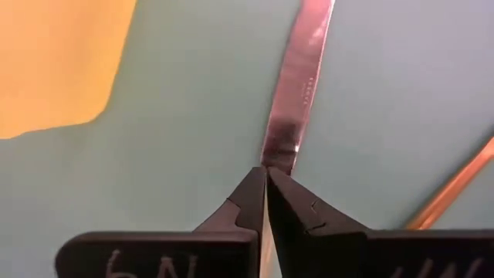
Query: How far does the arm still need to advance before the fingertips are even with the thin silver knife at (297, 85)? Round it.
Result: 4 cm
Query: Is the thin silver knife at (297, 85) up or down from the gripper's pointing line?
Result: Up
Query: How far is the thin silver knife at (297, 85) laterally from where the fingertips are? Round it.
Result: Right by 2 cm
